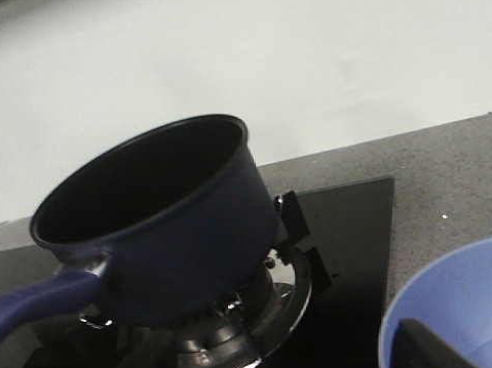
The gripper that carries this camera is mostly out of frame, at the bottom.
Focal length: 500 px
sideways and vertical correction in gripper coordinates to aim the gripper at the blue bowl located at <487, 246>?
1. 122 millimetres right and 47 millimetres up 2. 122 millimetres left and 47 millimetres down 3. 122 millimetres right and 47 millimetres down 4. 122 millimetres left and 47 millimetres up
3
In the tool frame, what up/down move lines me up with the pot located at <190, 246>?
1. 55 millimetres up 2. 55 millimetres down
2
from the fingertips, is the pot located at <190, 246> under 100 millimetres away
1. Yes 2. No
2
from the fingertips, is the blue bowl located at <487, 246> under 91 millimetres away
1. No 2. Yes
1
